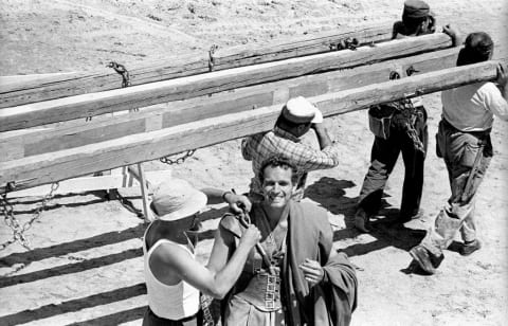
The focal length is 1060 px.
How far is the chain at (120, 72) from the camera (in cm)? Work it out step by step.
Endpoints: (111, 61), (129, 85)
Actual size: about 22.5 cm
Apparent size = sqrt((129 - 111)^2 + (85 - 61)^2) = 30 px
Distance = focal length * actual size / apparent size = 1060 * 22.5 / 30 = 795.0 cm
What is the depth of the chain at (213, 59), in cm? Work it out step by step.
Endpoints: (214, 44), (209, 71)
Actual size: about 21.3 cm
Apparent size = sqrt((214 - 209)^2 + (71 - 44)^2) = 27 px
Distance = focal length * actual size / apparent size = 1060 * 21.3 / 27 = 836.2 cm
